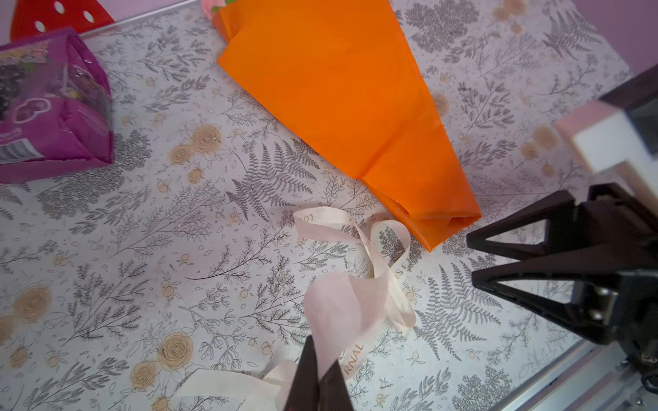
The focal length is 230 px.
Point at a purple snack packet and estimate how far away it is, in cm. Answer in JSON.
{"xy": [53, 106], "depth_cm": 26.6}
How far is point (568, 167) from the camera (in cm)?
36.1
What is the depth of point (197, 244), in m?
0.304
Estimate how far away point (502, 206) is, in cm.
33.9
